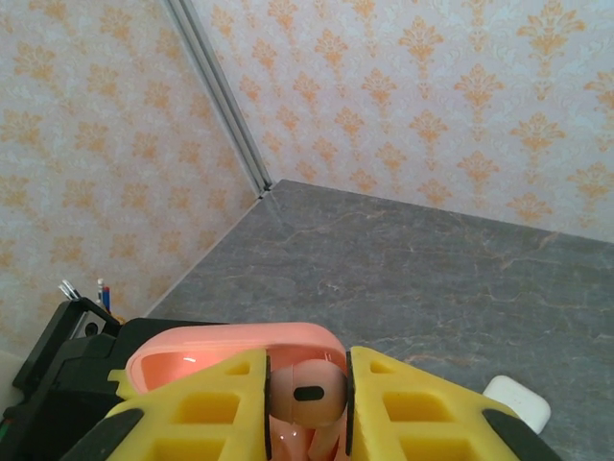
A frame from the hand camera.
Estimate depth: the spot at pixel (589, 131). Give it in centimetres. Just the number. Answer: 43.5
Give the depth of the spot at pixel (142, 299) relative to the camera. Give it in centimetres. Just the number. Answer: 75.1
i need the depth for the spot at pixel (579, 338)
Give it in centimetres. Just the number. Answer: 43.0
